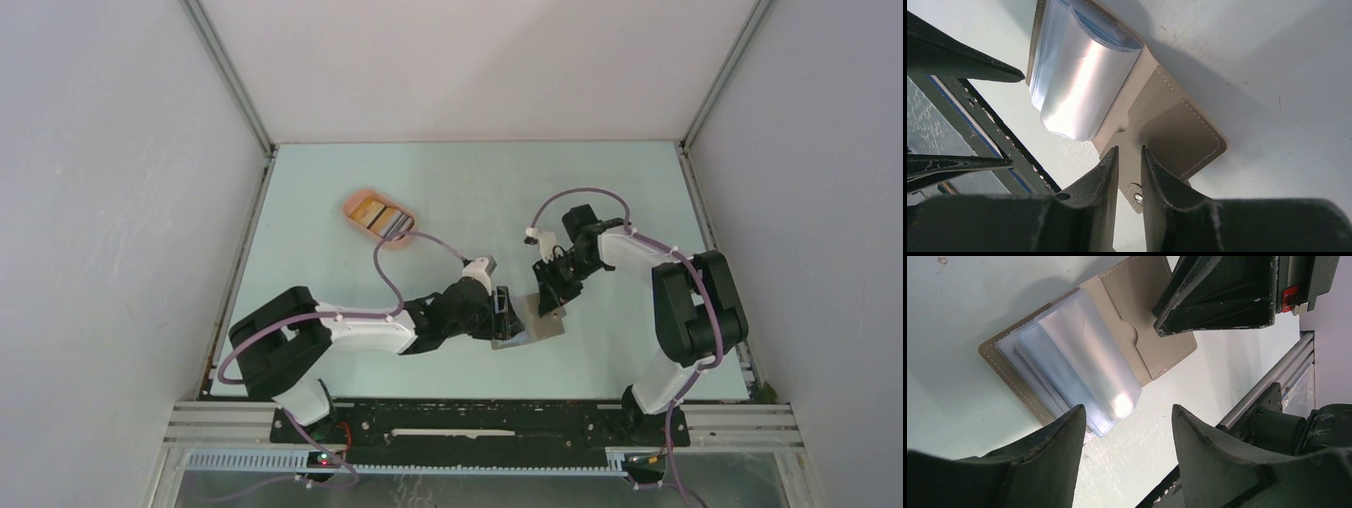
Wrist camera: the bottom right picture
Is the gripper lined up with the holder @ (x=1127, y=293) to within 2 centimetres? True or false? False.
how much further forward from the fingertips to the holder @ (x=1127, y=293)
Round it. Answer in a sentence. The holder @ (x=1127, y=293) lies ahead of the gripper tips, along the gripper axis, by 9 centimetres.
